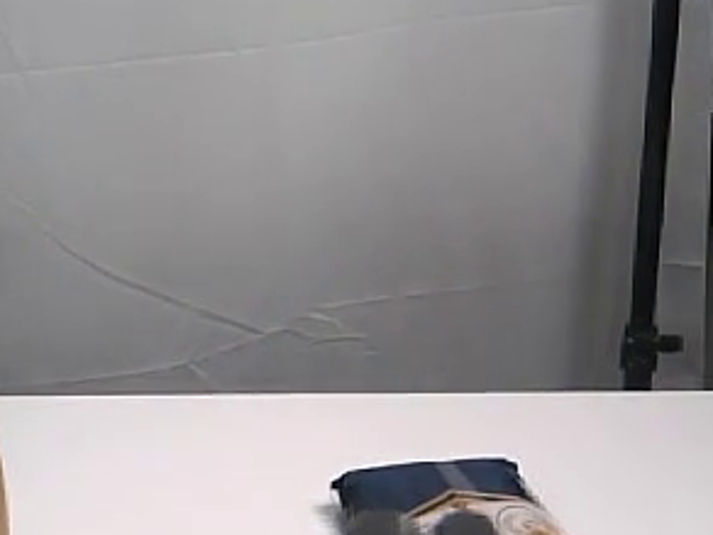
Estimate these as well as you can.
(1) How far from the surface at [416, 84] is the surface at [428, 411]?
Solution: That's roughly 0.306 m.
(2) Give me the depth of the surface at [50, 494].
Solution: That's 0.627 m.
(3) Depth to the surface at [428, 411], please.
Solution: Looks like 0.714 m.
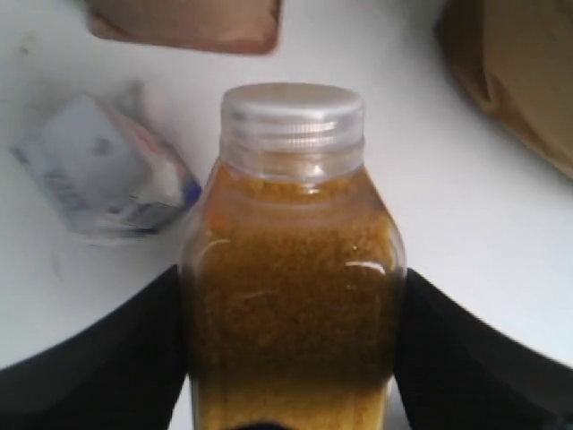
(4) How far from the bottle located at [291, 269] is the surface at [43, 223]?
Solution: That's roughly 0.246 m.
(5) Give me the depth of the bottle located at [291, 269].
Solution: That's 0.089 m.
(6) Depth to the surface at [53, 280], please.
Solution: Looks like 0.278 m.
